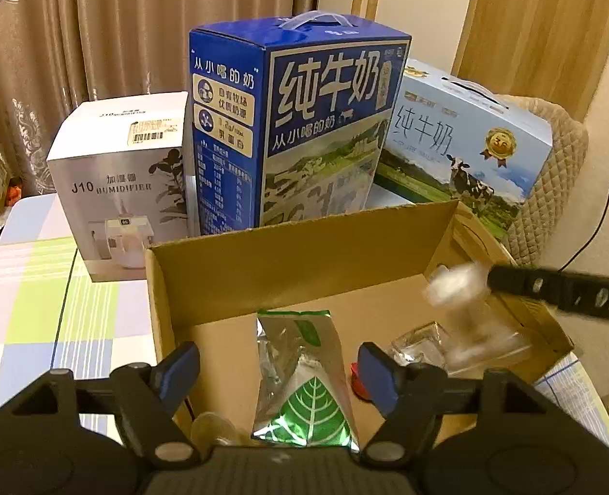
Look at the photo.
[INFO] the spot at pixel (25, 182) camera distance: 47.4 inches.
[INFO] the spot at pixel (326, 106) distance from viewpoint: 11.8 inches.
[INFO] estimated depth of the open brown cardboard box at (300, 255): 13.6 inches.
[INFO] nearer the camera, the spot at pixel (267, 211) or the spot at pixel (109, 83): The spot at pixel (267, 211).
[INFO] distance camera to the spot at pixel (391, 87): 14.6 inches.
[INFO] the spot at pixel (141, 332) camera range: 14.0 inches.
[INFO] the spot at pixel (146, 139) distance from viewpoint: 11.5 inches.
